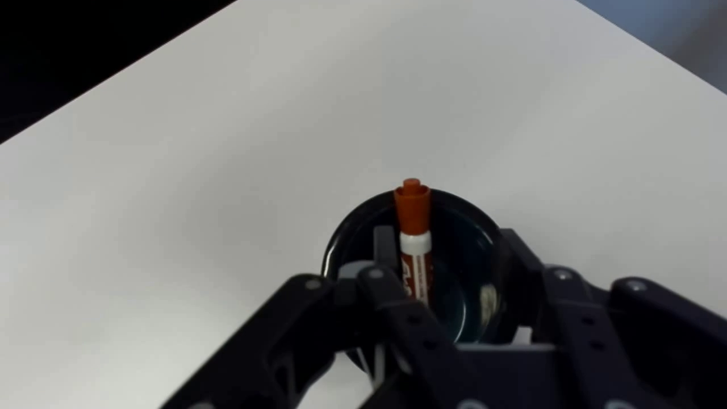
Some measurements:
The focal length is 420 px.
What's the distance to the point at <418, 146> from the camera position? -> 35 centimeters
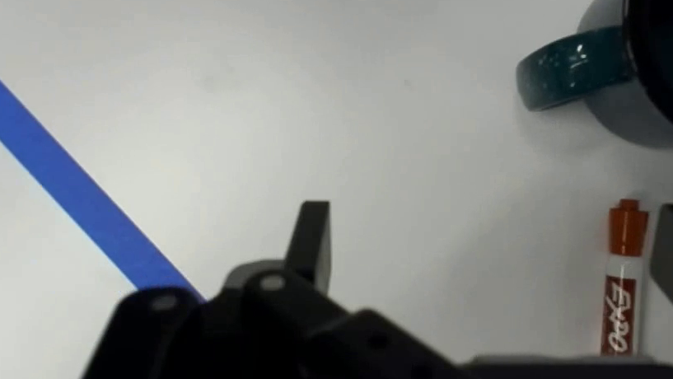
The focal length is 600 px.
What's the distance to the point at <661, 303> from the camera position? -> 31 centimeters
